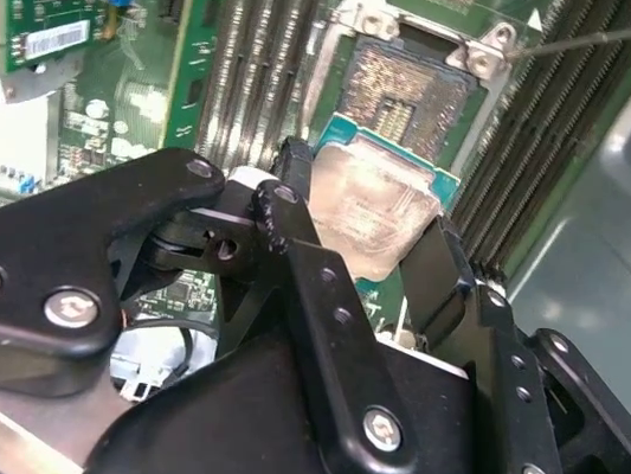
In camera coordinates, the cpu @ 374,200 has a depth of 142 millimetres.
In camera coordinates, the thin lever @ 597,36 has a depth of 177 millimetres.
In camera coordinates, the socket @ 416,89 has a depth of 190 millimetres.
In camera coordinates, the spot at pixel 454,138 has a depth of 202 millimetres.
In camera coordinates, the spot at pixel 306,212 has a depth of 110 millimetres.
